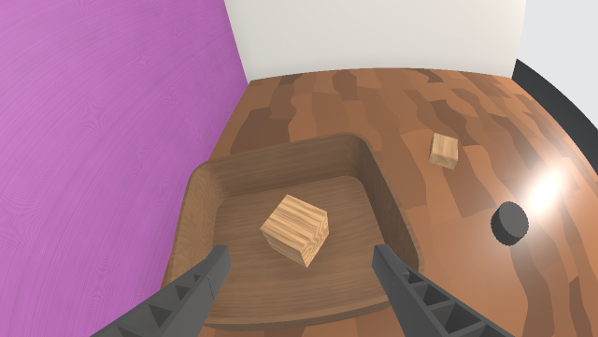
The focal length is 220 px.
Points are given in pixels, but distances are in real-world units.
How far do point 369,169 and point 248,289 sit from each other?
193mm

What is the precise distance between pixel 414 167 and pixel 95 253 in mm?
426

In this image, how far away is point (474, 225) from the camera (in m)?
0.217

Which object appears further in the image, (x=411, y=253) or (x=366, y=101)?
(x=366, y=101)

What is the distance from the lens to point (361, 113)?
0.414 m

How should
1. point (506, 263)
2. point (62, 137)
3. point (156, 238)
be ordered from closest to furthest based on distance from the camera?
1. point (62, 137)
2. point (506, 263)
3. point (156, 238)

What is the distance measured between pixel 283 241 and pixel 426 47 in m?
0.632

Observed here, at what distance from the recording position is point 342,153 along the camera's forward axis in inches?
10.98

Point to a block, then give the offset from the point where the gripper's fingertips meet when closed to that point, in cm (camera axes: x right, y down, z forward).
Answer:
[443,151], offset (21.4, -8.1, 15.7)

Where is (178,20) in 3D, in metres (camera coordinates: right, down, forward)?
(-0.217, -0.267, 0.297)

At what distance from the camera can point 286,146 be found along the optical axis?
0.852 ft

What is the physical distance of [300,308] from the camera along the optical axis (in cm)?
19.5

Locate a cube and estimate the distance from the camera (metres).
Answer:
(296, 229), 0.207 metres

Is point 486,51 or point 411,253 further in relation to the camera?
point 486,51

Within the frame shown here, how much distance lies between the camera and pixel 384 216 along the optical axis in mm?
220

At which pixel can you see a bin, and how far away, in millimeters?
[268, 274], 226 millimeters

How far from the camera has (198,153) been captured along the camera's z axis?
386mm

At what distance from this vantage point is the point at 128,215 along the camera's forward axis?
0.213 meters

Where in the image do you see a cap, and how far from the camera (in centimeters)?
(509, 223), 18.1 centimeters

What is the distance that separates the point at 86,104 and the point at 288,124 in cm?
34.2

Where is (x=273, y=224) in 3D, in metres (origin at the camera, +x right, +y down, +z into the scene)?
(-0.026, 0.055, 0.216)
